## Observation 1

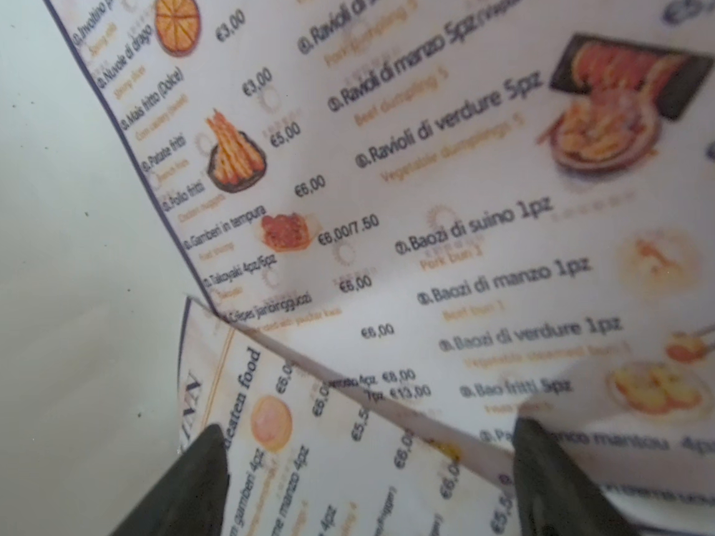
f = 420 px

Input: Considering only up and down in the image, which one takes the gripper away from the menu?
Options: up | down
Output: up
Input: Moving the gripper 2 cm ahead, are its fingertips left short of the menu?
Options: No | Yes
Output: No
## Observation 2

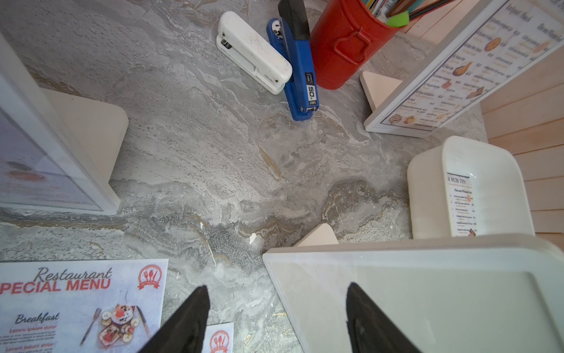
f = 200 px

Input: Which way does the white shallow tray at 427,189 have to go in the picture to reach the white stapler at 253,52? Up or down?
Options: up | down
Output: up
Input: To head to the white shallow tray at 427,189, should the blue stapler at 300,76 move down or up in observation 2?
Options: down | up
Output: down
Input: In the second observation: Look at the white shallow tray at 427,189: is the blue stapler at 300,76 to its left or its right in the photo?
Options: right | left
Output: left
